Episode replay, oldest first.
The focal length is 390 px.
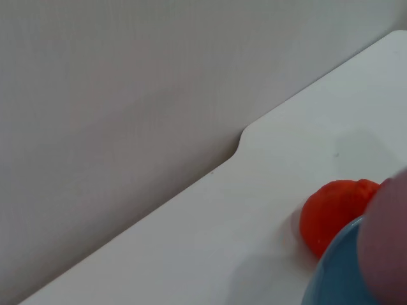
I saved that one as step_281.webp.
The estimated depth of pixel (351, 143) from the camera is 44.7 centimetres.
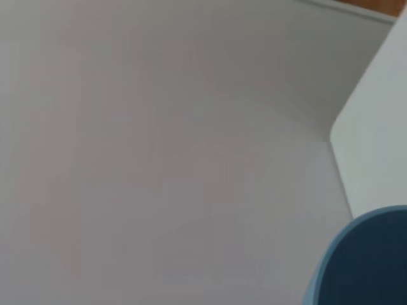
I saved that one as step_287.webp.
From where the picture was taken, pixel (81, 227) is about 48.5 centimetres away.
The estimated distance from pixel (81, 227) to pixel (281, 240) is 26.3 centimetres.
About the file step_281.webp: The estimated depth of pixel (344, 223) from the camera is 30.6 centimetres.
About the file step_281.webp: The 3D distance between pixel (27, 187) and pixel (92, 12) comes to 13.3 centimetres.
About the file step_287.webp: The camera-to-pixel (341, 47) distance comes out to 106.3 centimetres.
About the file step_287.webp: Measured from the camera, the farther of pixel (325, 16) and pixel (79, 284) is pixel (325, 16).
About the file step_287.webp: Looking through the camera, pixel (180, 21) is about 97.8 centimetres away.
